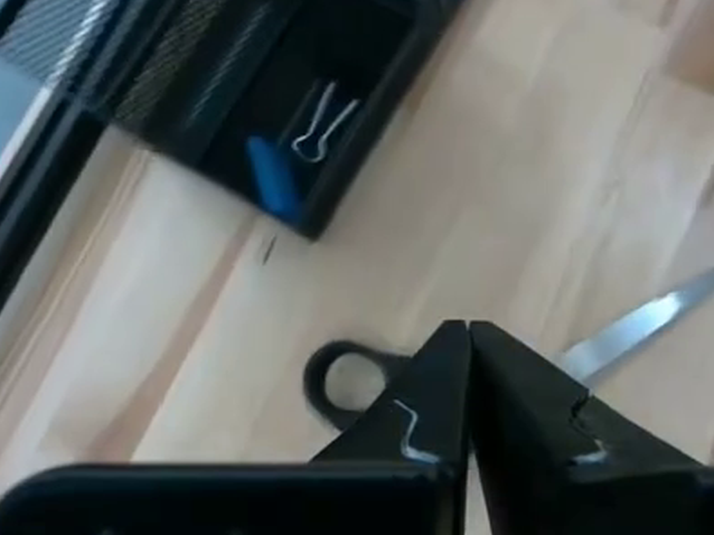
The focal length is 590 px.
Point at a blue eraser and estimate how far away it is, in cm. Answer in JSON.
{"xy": [270, 161], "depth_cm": 28.3}
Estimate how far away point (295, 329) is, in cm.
27.1
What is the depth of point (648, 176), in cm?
26.8
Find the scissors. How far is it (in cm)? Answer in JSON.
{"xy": [591, 358], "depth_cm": 25.6}
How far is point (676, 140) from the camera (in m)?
0.269
